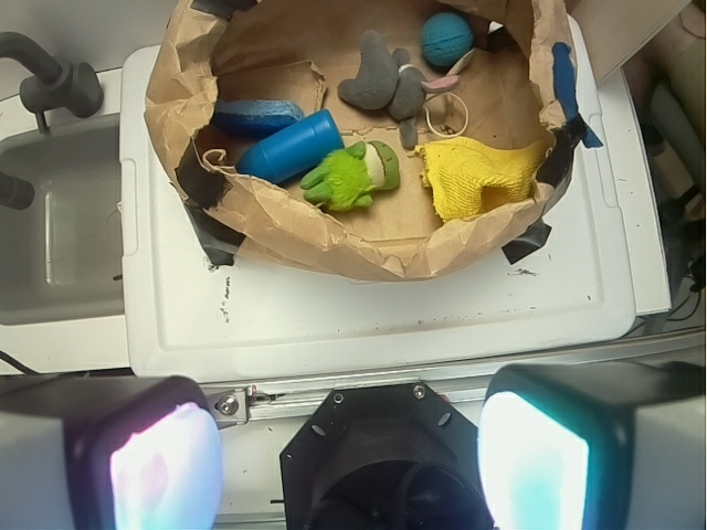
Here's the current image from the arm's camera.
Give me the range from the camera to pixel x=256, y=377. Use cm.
27.8 cm.

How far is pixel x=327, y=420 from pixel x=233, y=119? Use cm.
23.3 cm.

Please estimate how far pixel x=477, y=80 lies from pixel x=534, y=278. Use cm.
16.4 cm.

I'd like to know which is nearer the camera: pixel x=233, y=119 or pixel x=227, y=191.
Pixel x=227, y=191.

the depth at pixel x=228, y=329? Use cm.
28.2 cm.

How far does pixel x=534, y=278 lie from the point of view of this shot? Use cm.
27.6 cm.

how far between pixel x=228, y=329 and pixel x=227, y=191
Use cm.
14.5 cm.

